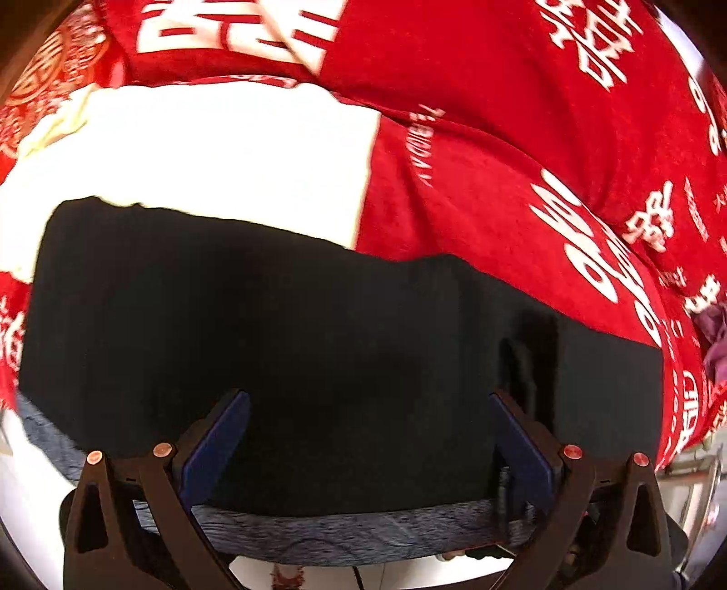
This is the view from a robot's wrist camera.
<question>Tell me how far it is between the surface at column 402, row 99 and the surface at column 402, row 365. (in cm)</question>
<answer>That's roughly 36.4 centimeters.</answer>
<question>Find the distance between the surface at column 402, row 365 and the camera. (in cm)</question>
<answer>Its depth is about 15.3 centimeters.</answer>
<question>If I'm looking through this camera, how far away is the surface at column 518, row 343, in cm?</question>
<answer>I'd say 17.1 centimeters.</answer>
